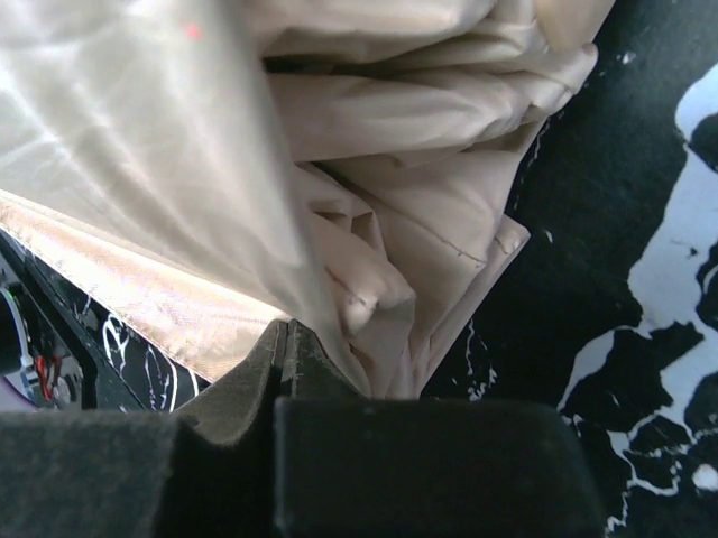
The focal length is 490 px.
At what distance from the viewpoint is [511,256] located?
105 millimetres

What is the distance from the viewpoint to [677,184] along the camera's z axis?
3.43 inches

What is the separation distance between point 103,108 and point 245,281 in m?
0.048

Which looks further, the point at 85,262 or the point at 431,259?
the point at 85,262

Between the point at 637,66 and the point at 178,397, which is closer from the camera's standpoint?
the point at 637,66

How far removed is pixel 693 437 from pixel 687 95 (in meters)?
0.060

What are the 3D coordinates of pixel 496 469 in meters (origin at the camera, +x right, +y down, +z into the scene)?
(0.009, 0.013, 0.032)

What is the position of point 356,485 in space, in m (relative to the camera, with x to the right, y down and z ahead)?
(0.000, 0.014, 0.030)

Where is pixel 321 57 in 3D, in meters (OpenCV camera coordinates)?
(-0.007, -0.040, 0.092)

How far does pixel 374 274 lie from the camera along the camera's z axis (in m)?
0.098

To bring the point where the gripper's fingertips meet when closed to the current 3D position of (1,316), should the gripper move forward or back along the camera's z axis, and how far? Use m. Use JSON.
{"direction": "forward", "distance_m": 0.165}

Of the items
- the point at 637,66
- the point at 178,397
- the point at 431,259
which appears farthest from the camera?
the point at 178,397

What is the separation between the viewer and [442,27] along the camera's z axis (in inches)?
3.45

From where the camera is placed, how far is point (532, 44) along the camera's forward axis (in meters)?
0.088

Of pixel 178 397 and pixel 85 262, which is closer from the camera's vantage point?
pixel 85 262

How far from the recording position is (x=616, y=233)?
0.094 meters

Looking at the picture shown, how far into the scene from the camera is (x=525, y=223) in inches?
4.10

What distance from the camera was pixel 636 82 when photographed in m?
0.088

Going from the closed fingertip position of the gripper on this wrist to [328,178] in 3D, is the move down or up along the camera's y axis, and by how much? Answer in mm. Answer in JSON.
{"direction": "up", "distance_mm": 38}

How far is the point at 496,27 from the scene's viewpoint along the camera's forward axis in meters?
0.088

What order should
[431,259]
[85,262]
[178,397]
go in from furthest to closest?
1. [178,397]
2. [85,262]
3. [431,259]

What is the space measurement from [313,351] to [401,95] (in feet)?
0.173

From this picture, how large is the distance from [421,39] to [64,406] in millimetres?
353

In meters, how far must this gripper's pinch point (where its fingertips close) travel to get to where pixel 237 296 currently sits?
0.034

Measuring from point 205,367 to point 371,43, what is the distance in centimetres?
9.1

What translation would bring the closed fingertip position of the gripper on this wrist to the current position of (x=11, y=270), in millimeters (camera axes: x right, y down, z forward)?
(-245, -18, 200)

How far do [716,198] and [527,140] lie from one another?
0.032 m
